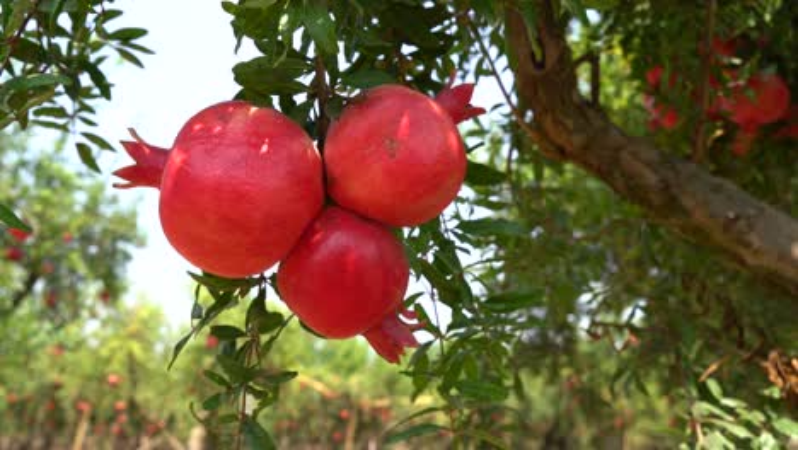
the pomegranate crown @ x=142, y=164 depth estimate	706 millimetres
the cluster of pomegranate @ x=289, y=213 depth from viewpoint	645 millimetres
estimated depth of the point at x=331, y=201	684 millimetres
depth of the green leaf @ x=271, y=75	703 millimetres
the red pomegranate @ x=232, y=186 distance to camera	635 millimetres
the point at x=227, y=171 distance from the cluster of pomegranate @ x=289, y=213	38 millimetres
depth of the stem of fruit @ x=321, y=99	716 millimetres
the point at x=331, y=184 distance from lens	671 millimetres
